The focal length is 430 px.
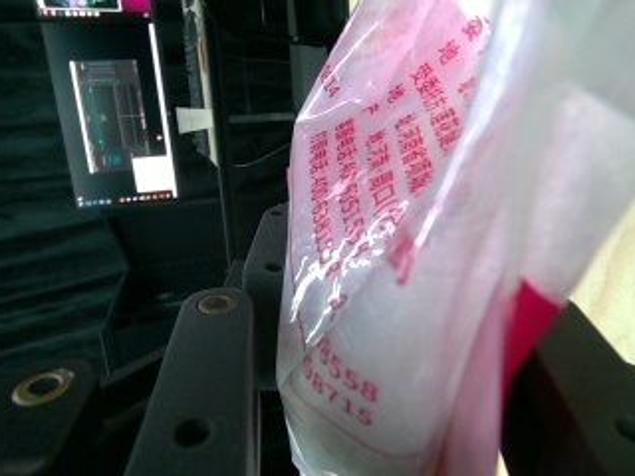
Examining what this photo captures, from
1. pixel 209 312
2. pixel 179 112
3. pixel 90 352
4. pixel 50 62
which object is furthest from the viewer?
pixel 90 352

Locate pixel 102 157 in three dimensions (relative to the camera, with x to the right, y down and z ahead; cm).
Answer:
(-100.2, -37.4, 202.7)

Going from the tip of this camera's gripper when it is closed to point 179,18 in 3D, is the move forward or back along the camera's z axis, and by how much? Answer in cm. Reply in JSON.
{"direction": "forward", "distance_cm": 188.3}

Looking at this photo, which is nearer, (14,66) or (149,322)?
(149,322)

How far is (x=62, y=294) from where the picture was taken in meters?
2.395

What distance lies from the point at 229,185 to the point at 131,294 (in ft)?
2.982

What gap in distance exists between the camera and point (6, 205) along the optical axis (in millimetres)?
2248

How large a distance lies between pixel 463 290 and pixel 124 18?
2280 mm

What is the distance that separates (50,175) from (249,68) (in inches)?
45.85

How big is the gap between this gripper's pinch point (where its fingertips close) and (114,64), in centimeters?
220.2

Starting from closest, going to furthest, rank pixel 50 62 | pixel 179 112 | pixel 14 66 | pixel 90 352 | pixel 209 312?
pixel 209 312 < pixel 179 112 < pixel 50 62 < pixel 14 66 < pixel 90 352

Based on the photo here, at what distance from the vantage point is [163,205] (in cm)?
211.6

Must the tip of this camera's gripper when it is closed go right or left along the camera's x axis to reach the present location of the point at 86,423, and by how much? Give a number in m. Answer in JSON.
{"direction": "left", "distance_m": 0.039}

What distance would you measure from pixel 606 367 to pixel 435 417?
0.026 meters

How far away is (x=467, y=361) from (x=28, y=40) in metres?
2.662

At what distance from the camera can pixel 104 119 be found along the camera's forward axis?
78.43 inches

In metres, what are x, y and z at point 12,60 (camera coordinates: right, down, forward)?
(-1.471, -0.859, 2.108)

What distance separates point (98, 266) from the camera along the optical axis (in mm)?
2389

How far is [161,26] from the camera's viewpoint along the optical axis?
196.6 centimetres

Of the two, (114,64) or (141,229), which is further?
(141,229)

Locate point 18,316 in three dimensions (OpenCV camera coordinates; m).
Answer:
(-1.633, 0.430, 2.385)

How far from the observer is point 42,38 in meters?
1.895

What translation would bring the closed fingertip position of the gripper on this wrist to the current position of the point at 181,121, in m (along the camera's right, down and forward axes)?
(-0.558, -0.467, 1.655)

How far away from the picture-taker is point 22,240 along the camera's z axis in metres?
2.301

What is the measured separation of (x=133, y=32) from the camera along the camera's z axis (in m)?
1.941

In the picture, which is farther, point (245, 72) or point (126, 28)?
point (245, 72)

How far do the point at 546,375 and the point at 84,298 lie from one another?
8.938ft
